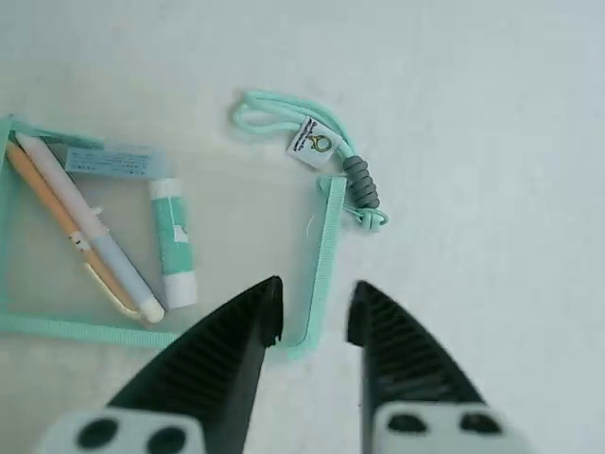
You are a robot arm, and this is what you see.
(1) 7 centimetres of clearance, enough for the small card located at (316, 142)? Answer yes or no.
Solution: Yes.
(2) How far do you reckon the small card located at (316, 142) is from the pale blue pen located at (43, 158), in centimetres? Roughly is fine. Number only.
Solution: 18
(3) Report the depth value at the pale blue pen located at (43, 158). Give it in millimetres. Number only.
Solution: 276
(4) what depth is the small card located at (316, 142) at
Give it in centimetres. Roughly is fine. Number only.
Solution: 32
